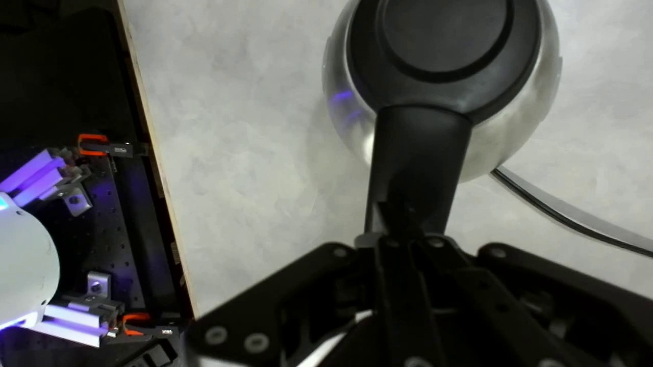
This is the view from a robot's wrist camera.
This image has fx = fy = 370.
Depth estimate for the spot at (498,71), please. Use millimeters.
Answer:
158 mm.
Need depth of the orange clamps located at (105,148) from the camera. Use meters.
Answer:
0.460 m.
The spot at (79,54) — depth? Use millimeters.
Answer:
487 mm.
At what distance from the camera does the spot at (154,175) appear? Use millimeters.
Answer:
503 mm.
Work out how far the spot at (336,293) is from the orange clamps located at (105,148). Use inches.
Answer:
17.5 in.
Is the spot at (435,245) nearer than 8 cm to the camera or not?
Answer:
No.
